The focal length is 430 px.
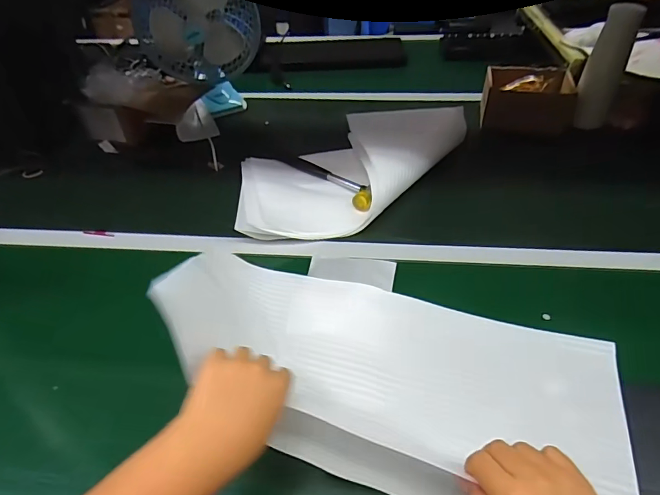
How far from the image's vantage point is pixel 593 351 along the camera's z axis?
452 mm

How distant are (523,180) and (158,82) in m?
0.747

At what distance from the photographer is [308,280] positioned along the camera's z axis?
0.552m

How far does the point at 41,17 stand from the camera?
0.934 m

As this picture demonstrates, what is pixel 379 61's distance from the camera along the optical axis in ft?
3.805

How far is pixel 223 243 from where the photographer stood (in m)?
0.606

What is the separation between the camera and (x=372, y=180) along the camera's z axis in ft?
2.110

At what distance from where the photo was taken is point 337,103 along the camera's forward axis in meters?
0.987

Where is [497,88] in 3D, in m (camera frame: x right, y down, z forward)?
(0.332, -0.316, 0.863)

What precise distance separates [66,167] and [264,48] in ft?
2.035

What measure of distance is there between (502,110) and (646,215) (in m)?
0.323

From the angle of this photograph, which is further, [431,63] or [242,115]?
[431,63]

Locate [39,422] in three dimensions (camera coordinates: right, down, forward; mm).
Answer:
(-612, 368, 904)

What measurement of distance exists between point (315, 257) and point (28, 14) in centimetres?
83.8

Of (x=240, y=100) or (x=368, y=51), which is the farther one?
(x=368, y=51)

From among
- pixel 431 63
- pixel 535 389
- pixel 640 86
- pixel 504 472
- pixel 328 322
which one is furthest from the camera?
pixel 431 63

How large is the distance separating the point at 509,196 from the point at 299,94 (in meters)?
0.537

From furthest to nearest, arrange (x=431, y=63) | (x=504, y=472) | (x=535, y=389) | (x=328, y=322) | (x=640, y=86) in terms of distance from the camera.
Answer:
1. (x=431, y=63)
2. (x=640, y=86)
3. (x=328, y=322)
4. (x=535, y=389)
5. (x=504, y=472)

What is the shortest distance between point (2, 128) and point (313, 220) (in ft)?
2.270

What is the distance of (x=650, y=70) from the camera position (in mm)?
820

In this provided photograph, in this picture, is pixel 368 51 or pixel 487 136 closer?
pixel 487 136

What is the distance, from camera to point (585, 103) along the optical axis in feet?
2.623

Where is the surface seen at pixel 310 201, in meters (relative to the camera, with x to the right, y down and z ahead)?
(-0.031, -0.073, 0.683)
